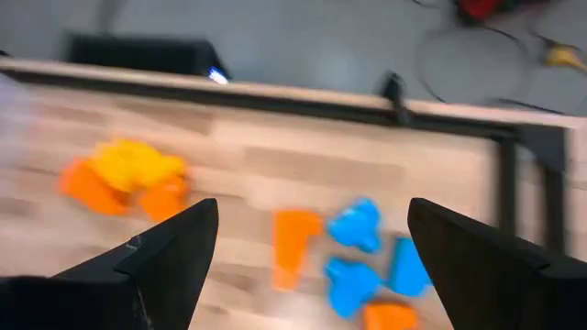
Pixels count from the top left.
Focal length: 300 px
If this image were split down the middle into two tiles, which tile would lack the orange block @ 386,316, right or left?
Left.
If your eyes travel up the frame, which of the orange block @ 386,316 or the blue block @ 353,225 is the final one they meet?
The blue block.
